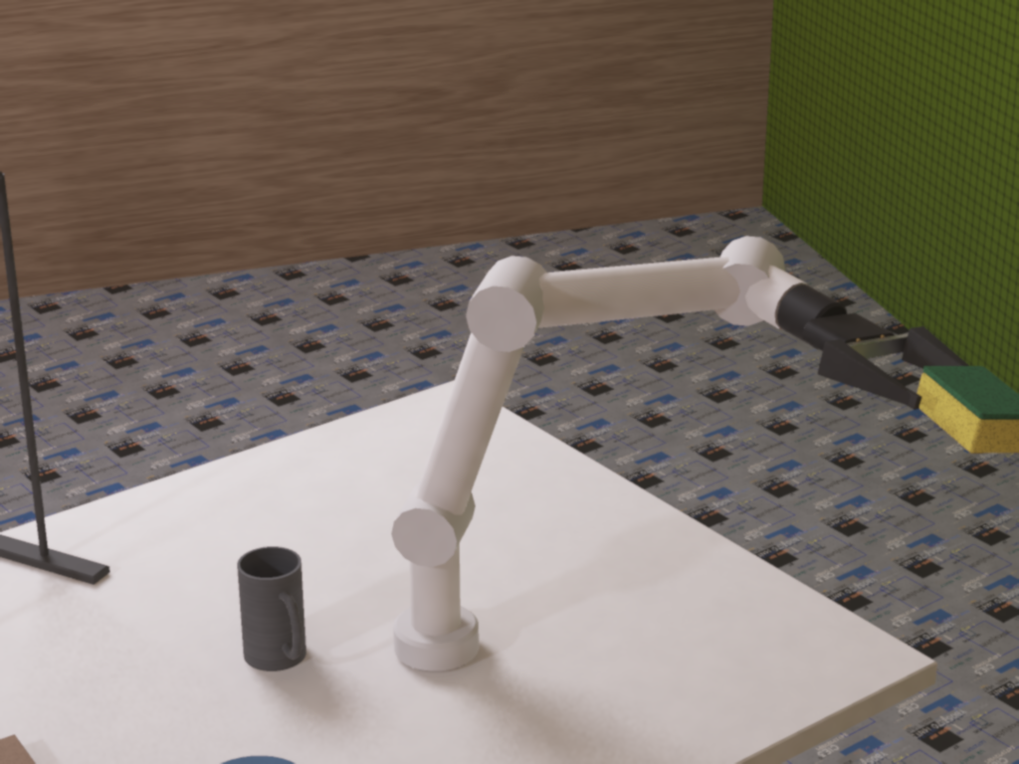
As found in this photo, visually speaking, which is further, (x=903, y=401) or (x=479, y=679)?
(x=479, y=679)

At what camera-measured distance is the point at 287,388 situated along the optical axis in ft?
15.908

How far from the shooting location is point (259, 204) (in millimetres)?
5424

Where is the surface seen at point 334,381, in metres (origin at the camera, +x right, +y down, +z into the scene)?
(-0.416, -0.001, 4.882)

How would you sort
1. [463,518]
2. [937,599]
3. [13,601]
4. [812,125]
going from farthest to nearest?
1. [812,125]
2. [937,599]
3. [13,601]
4. [463,518]

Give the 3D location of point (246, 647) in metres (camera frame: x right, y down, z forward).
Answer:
(-0.275, 0.277, 2.137)

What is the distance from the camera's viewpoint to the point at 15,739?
1.992 meters

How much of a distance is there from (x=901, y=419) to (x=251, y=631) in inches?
111.70

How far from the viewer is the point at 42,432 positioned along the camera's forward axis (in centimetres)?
465.0

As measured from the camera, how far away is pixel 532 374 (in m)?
4.914

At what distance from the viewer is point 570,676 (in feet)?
6.970

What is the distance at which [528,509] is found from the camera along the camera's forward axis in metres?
2.437

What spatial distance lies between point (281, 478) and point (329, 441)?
0.366ft

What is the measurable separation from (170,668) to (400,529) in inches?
11.61

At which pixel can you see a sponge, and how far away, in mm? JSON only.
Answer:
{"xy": [971, 407], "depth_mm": 1830}

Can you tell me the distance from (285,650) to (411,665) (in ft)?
0.433

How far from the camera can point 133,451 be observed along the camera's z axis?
4568mm

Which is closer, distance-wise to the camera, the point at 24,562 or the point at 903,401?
the point at 903,401
